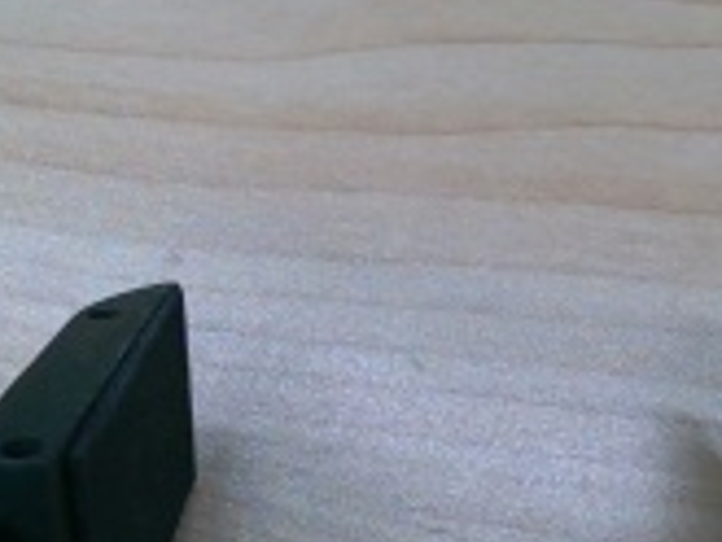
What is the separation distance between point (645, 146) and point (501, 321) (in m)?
0.035

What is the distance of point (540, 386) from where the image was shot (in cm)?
11.3

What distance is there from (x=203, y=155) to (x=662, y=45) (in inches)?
2.73

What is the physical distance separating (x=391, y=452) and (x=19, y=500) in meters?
0.053

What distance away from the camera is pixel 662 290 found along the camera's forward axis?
0.120 m

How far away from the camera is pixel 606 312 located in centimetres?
11.9

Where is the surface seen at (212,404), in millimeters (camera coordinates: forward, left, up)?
(113, 18, -16)

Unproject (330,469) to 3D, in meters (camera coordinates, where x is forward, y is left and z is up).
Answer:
(0.108, 0.003, -0.023)

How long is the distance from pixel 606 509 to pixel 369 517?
27 millimetres

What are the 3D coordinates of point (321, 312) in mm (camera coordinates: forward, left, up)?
(119, 5, -5)

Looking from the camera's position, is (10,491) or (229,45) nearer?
(10,491)

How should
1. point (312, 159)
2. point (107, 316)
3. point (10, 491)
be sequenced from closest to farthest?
point (10, 491), point (107, 316), point (312, 159)

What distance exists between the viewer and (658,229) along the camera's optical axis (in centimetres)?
12.5

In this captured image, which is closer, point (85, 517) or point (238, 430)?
point (85, 517)

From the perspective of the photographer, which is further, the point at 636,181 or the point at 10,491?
the point at 636,181

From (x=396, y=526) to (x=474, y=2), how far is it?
0.270 feet

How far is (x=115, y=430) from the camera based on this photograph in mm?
73

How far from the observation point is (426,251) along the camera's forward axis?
4.86 inches

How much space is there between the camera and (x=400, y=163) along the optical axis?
0.429 feet

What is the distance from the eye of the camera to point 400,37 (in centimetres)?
14.3

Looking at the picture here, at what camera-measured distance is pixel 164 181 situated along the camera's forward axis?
0.130 meters

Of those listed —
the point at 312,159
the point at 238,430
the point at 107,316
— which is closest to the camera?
the point at 107,316

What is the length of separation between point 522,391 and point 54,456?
0.063 meters
